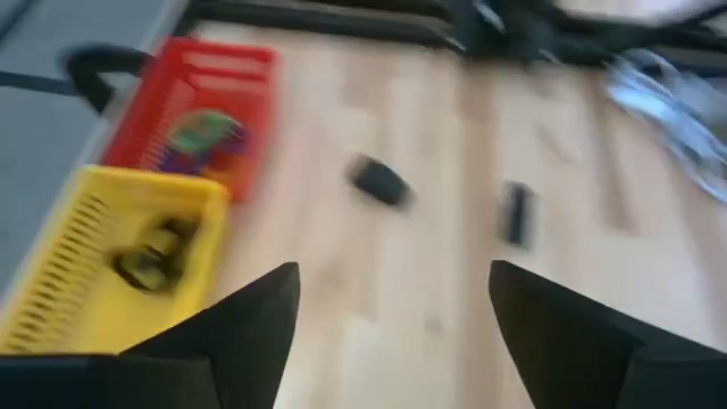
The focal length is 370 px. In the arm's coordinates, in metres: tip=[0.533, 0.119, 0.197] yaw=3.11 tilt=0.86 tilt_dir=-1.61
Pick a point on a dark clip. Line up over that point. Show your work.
Dark clip: pixel (153, 256)
Going straight down, the gripper lands at: (378, 359)
Gap right in the picture ≈ -0.179 m
Gap up in the picture ≈ 0.072 m
Picture right, in the arm's axes = (cos(yaw), sin(yaw)) = (cos(3.11), sin(3.11)) = (-1.000, 0.032)
Picture up, in the arm's axes = (-sin(yaw), cos(yaw)) = (-0.032, -1.000)
Move = gap right * picture right + gap up * picture up = -0.179 * (-1.000, 0.032) + 0.072 * (-0.032, -1.000) = (0.177, -0.078) m
Goal = tip + move = (0.533, 0.119) + (0.177, -0.078) = (0.710, 0.041) m
Distance to move = sqrt(0.177^2 + (-0.078)^2) = 0.193 m
Already lined up (within 0.02 m)? 0.193 >= 0.02, so no
